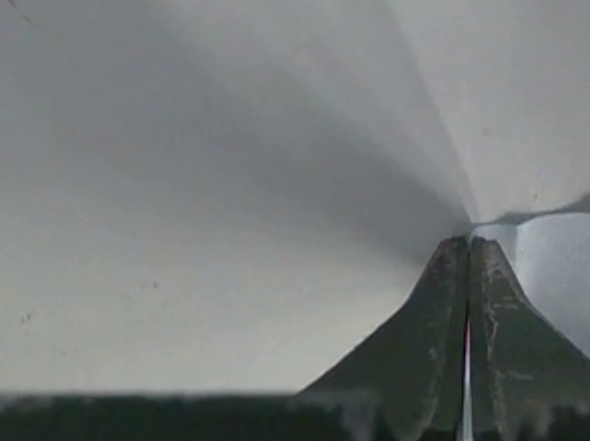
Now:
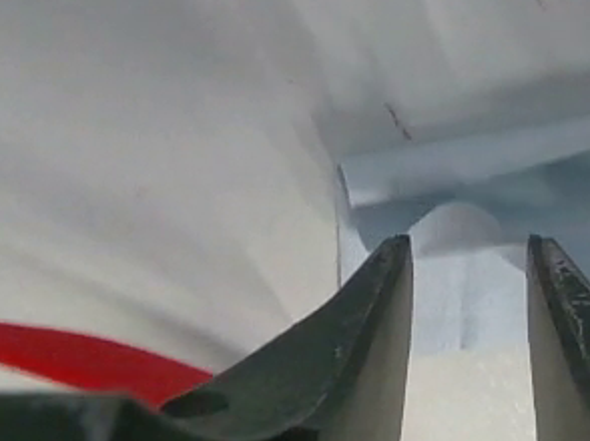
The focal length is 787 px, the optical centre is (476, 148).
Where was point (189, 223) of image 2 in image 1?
out of view
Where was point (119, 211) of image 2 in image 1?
out of view
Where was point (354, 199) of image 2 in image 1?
out of view
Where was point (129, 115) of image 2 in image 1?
out of view
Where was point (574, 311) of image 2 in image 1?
on the gripper
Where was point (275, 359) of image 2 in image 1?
on the gripper
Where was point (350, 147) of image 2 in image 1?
out of view
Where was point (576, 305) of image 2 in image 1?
on the gripper
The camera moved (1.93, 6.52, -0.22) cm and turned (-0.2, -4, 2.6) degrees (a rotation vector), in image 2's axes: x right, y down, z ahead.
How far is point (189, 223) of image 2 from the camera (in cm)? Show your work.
Match in image 1: out of view, so can't triangulate
Depth ~ 16.4 cm
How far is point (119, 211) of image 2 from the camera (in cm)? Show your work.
Match in image 1: out of view, so can't triangulate
Depth ~ 15.9 cm
